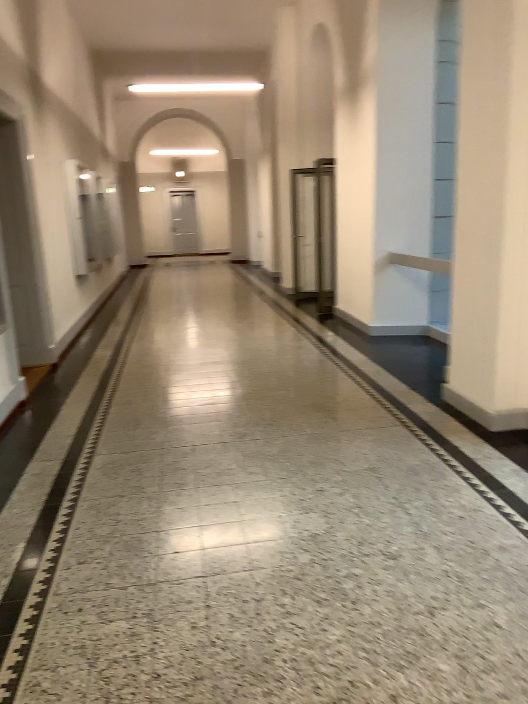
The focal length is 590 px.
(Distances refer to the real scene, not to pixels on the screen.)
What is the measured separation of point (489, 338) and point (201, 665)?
2.74 m

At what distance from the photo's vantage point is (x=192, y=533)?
2727 mm

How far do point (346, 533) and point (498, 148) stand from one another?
2518mm

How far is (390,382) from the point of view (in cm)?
493

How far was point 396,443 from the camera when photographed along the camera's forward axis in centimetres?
368

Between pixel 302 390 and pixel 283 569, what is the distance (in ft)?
8.06

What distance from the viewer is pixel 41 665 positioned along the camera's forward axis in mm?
1966

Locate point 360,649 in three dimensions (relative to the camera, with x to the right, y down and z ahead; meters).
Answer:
(0.32, 1.01, 1.98)

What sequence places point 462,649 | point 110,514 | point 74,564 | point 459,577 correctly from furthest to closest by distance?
point 110,514 → point 74,564 → point 459,577 → point 462,649

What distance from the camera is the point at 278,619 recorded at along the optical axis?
214 centimetres

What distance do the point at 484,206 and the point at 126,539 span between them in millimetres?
2923

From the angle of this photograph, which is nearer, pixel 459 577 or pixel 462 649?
pixel 462 649

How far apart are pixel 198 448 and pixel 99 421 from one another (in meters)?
0.95

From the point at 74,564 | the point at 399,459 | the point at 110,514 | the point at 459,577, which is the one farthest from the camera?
the point at 399,459

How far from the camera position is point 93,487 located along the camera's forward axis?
10.6 feet

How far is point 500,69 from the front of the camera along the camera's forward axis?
349 cm

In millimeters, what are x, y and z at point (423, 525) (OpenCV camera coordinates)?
(734, 812, 2719)

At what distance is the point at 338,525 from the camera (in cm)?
275

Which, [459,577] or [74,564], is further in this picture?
[74,564]

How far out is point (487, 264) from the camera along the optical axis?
3.82 metres

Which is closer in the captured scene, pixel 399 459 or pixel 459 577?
pixel 459 577

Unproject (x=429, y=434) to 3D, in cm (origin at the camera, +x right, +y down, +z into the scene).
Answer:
(106, 55, 380)

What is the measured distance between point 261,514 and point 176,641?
2.95ft
